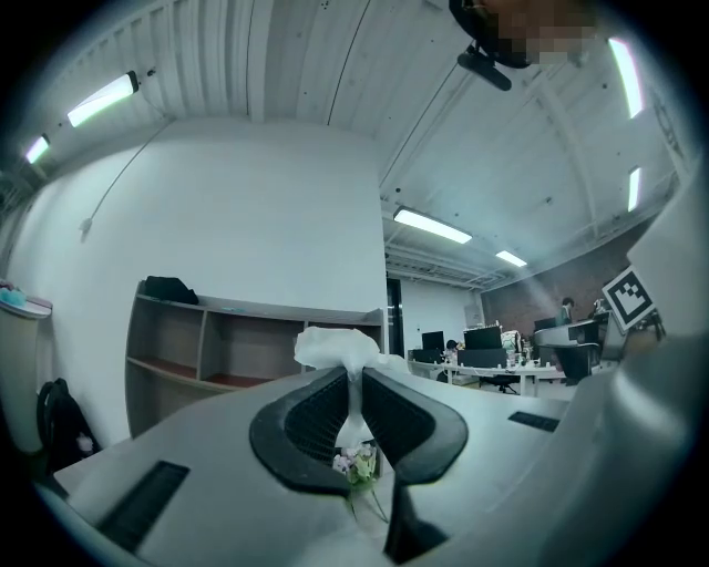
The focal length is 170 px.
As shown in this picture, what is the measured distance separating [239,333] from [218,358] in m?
0.114

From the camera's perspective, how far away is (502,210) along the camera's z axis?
6.037 ft

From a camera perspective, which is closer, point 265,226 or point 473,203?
point 265,226

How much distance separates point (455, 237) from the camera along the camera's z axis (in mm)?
1912

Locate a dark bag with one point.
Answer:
[168,290]

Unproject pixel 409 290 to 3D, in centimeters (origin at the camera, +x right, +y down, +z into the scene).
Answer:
(136.0, 20.1, 394.3)

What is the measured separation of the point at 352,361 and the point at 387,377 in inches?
0.99

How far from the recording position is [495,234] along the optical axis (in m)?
2.358

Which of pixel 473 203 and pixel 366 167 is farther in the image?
pixel 473 203

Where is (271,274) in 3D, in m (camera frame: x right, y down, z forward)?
(-0.317, -0.033, 0.606)

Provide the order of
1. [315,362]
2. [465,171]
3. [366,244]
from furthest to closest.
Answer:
1. [465,171]
2. [366,244]
3. [315,362]

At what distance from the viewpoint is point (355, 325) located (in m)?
0.542

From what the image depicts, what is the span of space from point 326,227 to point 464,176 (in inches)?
72.01

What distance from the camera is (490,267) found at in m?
3.501

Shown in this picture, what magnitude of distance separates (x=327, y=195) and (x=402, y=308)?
336.8 cm

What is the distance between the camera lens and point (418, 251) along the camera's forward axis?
9.309ft

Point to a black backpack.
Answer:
(58, 418)

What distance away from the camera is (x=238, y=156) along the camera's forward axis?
0.725m

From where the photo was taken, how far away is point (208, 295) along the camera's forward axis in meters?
0.500
